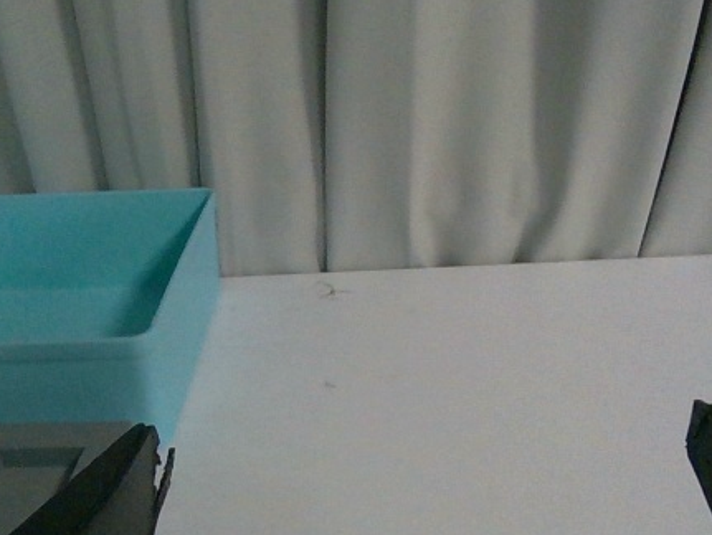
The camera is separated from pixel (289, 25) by 54 cm.
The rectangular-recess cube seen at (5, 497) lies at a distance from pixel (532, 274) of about 50 cm.
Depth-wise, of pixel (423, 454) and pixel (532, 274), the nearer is pixel (423, 454).
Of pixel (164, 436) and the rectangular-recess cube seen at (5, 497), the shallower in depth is the rectangular-recess cube seen at (5, 497).
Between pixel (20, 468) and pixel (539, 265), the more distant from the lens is pixel (539, 265).
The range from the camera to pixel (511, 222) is 67 cm.
